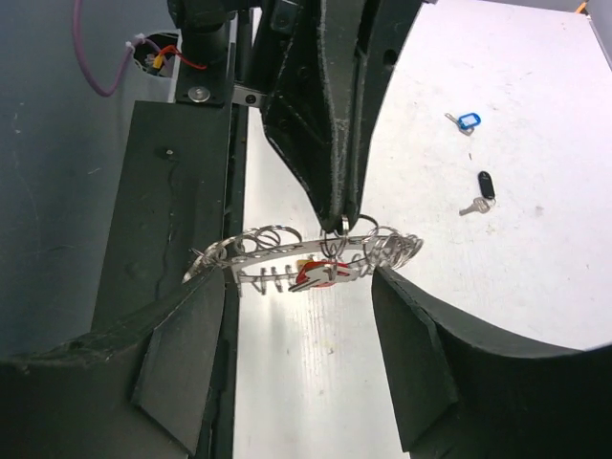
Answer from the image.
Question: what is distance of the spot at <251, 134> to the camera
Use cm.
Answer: 54 cm

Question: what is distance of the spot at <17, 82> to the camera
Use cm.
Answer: 51 cm

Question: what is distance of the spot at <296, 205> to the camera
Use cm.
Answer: 50 cm

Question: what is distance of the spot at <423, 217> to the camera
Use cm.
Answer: 52 cm

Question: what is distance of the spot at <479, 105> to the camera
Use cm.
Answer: 63 cm

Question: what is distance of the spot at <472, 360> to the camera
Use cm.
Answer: 6 cm

